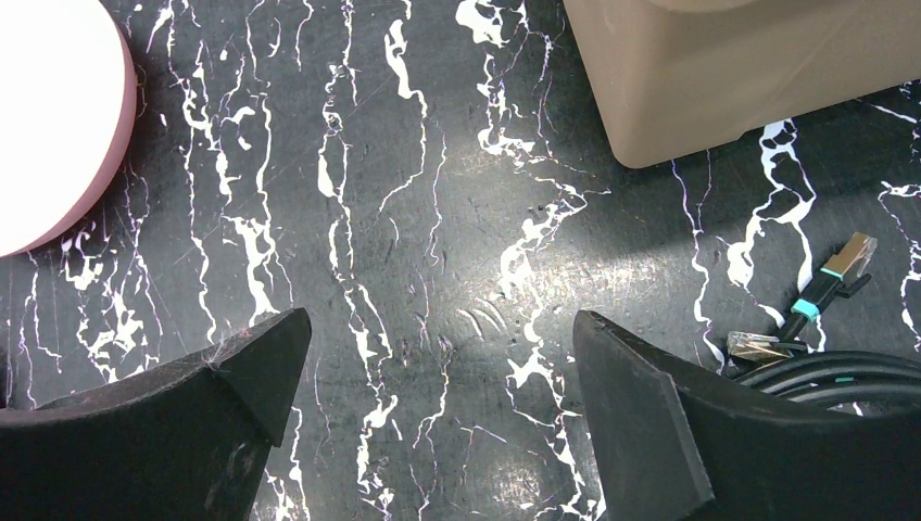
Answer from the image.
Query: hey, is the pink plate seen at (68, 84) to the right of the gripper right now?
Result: no
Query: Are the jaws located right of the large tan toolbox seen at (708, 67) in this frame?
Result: no
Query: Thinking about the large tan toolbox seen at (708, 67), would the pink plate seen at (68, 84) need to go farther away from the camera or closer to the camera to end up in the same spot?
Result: closer
